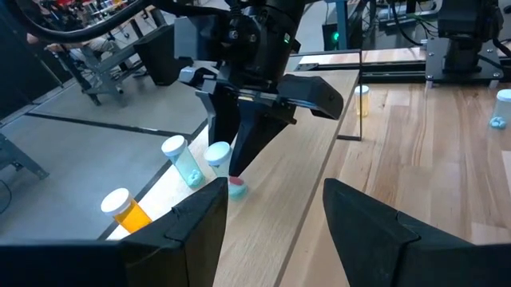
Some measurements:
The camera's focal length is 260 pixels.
Would pushing the white cap @ <217, 154> toward the yellow bottle @ <120, 206> send it rightward in this image?
Options: no | yes
no

If the white cap @ <217, 154> tows the yellow bottle @ <120, 206> behind it, which way is the pair heading in the image, left or right?
Options: left | right
right

